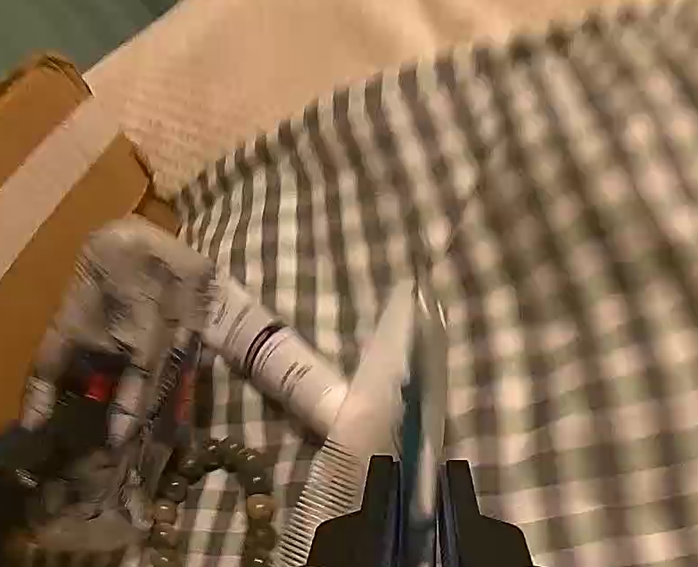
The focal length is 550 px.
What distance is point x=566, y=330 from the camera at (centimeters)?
17.9 centimeters

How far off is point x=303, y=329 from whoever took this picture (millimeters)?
245 millimeters

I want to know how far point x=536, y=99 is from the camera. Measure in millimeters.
220 millimeters

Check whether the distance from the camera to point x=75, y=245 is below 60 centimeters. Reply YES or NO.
YES

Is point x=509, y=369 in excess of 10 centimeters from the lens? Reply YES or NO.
YES

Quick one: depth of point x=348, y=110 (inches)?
11.0 inches

